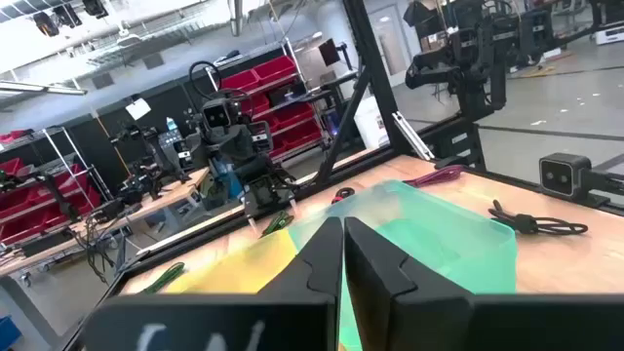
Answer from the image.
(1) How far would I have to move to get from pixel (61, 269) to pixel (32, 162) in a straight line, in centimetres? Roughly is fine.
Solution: My estimate is 161 centimetres.
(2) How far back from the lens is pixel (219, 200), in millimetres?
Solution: Pixel (219, 200) sits about 2378 millimetres away.
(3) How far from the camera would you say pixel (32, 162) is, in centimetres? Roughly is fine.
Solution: It's about 412 centimetres away.
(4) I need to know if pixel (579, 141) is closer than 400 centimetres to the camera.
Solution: Yes.
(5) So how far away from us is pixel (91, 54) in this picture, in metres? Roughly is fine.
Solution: 4.14 metres from the camera.
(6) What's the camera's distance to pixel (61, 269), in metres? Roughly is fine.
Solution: I'd estimate 3.56 metres.
